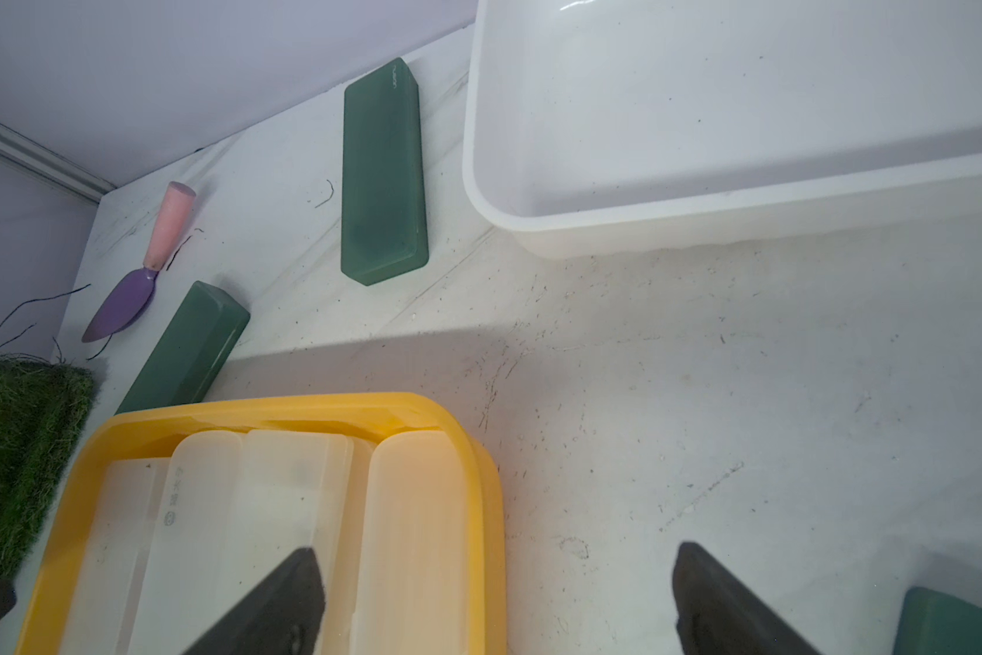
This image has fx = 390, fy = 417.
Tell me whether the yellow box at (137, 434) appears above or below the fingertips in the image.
Above.
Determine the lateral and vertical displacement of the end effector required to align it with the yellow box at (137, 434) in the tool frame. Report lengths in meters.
Left by 0.280 m, down by 0.111 m.
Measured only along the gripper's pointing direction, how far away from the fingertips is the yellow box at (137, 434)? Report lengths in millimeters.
Approximately 182 mm.
